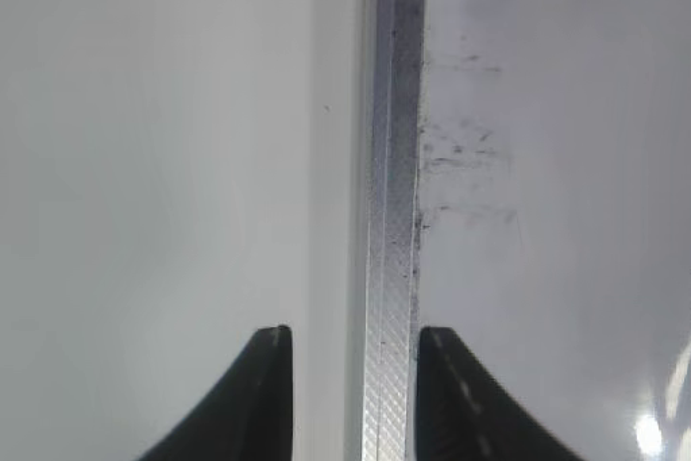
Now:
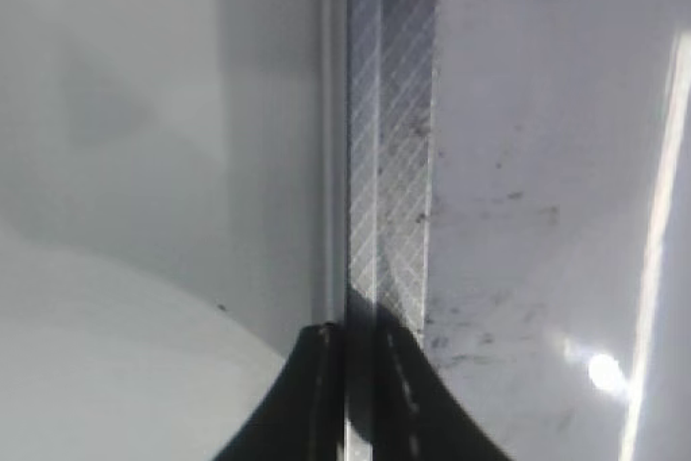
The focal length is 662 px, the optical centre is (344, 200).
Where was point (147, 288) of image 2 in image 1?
[258, 103]
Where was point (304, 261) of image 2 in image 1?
[349, 99]
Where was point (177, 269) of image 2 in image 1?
[276, 94]
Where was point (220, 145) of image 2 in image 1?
[305, 20]
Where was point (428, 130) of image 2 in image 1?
[421, 12]
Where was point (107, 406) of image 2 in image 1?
[230, 176]
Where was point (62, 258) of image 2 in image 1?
[214, 78]
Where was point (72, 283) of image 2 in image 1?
[218, 94]
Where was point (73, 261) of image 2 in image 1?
[220, 81]
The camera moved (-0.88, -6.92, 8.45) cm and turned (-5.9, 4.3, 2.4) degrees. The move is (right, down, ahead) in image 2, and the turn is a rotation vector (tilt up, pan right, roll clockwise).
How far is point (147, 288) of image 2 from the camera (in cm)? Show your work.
Match in image 1: (258, 103)
Lens distortion: small
With the camera's turn undone = (258, 103) rotated by (5.9, -4.3, -2.4) degrees = (199, 35)
Disparity in y = 35 - 288 = -253 px
Pixels from centre = 35 - 200 = -165 px
Depth = (focal length * move down - pixels from centre * move ahead) / disparity = (662 * (-6.92) - (-165) * 8.45) / (-253) = (-4581.04 - (-1394.25)) / (-253) = -3186.79 / (-253) = 12.6 cm
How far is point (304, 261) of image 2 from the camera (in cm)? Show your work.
Match in image 1: (349, 99)
Lens distortion: small
With the camera's turn undone = (349, 99) rotated by (5.9, -4.3, -2.4) degrees = (293, 28)
Disparity in y = 28 - 261 = -233 px
Pixels from centre = 28 - 200 = -172 px
Depth = (focal length * move down - pixels from centre * move ahead) / disparity = (662 * (-6.92) - (-172) * 8.45) / (-233) = (-4581.04 - (-1453.4)) / (-233) = -3127.64 / (-233) = 13.4 cm
